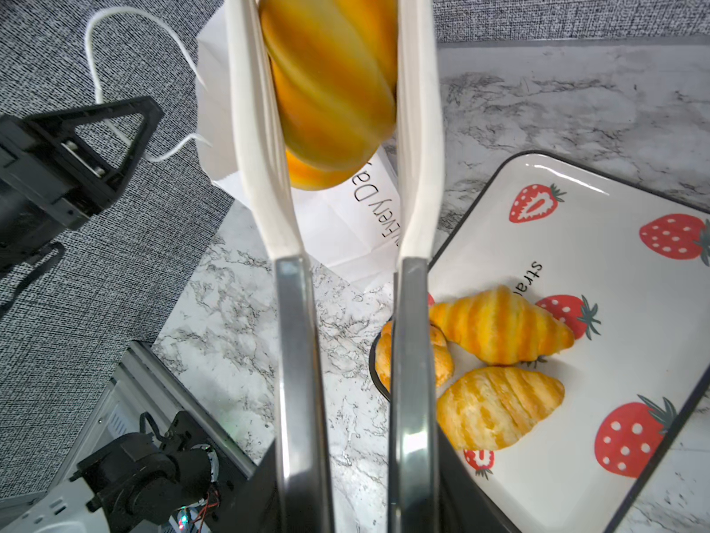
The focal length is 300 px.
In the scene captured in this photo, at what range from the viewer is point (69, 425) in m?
0.588

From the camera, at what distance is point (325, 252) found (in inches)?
12.51

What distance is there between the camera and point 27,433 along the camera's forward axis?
0.544m

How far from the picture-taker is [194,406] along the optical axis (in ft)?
1.659

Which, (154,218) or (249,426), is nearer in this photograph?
(249,426)

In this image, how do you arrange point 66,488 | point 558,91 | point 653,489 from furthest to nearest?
1. point 558,91
2. point 66,488
3. point 653,489

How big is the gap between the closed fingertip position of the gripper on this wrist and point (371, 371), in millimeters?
295

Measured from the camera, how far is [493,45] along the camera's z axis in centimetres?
48.8

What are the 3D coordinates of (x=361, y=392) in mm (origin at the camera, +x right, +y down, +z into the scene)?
(9, 155, 397)

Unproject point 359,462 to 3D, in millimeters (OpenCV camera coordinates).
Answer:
(6, 223, 371)

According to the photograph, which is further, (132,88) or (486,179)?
(132,88)

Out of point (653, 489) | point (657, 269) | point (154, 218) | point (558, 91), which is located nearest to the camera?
point (653, 489)

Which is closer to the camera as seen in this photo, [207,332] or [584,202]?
[584,202]

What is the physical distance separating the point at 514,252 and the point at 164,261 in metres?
0.656

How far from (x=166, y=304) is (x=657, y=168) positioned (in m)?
0.852

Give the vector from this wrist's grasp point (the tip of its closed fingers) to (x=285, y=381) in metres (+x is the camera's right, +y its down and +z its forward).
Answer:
(-0.022, -0.028, -0.036)

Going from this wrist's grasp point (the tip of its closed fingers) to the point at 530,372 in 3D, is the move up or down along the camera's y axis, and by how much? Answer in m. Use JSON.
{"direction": "down", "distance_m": 0.050}

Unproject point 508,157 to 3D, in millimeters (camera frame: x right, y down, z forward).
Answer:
(219, -146, 413)

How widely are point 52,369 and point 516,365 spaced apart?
2.429ft

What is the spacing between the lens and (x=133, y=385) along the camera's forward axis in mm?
583

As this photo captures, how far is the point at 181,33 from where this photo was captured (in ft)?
1.774

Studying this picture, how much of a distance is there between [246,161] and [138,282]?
2.228ft

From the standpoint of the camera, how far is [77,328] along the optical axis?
0.552 metres

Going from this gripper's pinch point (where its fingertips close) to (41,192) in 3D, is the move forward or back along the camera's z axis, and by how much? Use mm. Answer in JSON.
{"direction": "forward", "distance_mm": 96}

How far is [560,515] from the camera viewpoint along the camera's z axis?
0.909 feet

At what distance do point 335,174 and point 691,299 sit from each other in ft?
1.260

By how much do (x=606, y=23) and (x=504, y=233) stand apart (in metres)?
0.341
